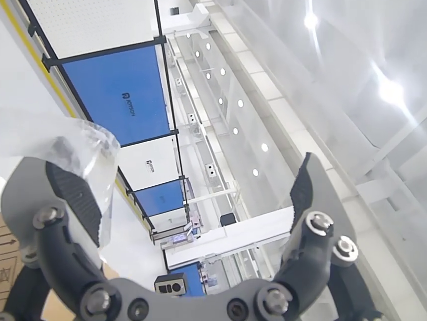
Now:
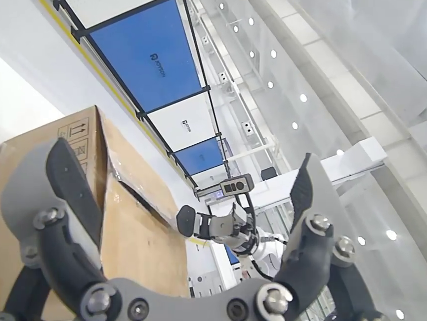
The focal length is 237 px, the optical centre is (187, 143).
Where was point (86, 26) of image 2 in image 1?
[59, 57]
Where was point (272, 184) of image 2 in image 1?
[230, 230]
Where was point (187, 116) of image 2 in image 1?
[151, 156]
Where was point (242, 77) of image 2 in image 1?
[210, 120]
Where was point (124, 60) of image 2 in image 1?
[94, 94]
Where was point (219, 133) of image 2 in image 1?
[182, 176]
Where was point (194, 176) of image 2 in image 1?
[152, 218]
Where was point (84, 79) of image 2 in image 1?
[48, 108]
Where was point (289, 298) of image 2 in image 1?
on the gripper
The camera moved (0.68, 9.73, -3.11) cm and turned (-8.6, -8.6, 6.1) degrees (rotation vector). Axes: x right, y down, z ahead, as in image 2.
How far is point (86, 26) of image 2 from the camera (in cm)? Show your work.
In image 1: (59, 57)
Lens distortion: small
Corrected for the turn = (59, 57) rotated by (8.6, 8.6, -6.1) degrees = (86, 35)
Disparity in y = 35 − 26 = 9 px, too small to triangulate
Estimated depth ≈ 221.9 cm
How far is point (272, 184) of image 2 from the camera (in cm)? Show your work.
In image 1: (230, 230)
Lens distortion: small
Corrected for the turn = (230, 230) rotated by (8.6, 8.6, -6.1) degrees = (273, 187)
Disparity in y = 187 − 184 = 3 px, too small to triangulate
Estimated depth ≈ 617.5 cm
